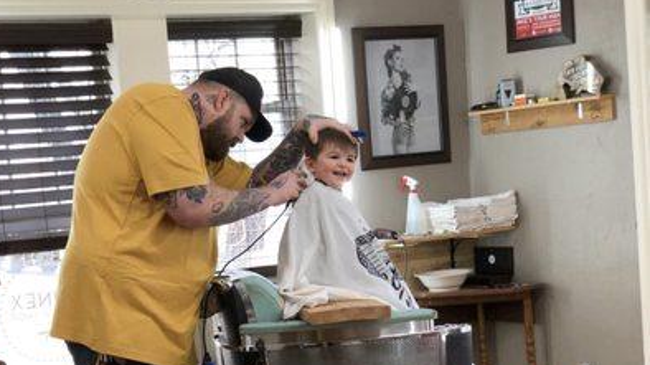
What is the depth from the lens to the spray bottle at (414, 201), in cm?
466.0
